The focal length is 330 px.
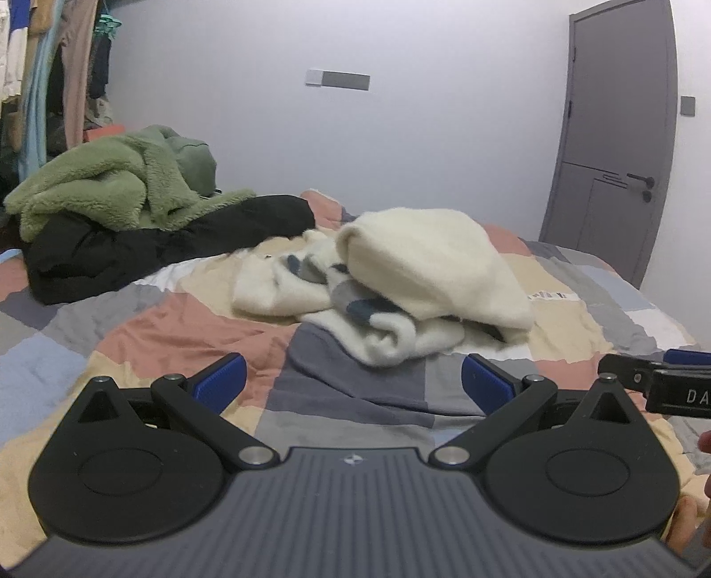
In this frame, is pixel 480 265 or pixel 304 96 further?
pixel 304 96

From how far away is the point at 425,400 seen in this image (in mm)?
340

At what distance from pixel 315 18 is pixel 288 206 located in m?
1.50

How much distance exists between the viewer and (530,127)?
1.70m

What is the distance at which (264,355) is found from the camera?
0.35 metres

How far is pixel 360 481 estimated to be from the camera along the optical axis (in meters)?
0.05

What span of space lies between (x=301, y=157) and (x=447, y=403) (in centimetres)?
173.1

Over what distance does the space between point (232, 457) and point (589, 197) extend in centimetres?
200.1

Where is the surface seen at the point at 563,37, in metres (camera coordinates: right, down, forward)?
(1.358, -1.625, 1.413)

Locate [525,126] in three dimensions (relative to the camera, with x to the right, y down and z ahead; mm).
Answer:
(1032, -967, 1692)

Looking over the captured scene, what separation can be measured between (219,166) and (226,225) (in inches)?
54.92

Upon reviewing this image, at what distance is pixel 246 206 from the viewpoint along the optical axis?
2.289 feet

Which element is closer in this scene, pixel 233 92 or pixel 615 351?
pixel 615 351

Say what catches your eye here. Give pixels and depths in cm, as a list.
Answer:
- green fleece [102,187]: 47.6 cm
- black coat [178,240]: 56.1 cm
- cream sweater [427,267]: 40.9 cm

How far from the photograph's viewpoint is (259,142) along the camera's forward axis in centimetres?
173.6

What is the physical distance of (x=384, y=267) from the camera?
0.40 m

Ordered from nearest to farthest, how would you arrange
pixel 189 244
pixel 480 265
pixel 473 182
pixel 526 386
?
pixel 526 386 < pixel 480 265 < pixel 189 244 < pixel 473 182

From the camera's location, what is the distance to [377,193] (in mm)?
1877
